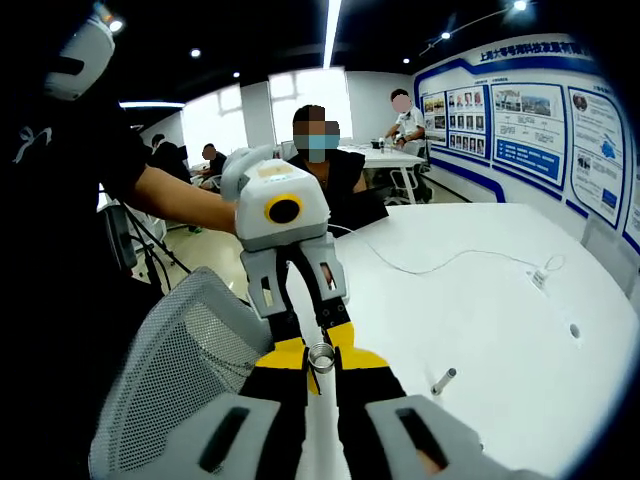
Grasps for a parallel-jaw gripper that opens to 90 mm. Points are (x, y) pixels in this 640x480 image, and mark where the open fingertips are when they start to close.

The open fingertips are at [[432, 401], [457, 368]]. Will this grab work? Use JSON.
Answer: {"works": true}

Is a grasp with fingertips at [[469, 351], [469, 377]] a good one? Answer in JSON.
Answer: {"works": false, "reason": "misses"}

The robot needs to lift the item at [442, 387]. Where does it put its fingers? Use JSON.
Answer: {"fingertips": [[434, 375], [450, 390]]}

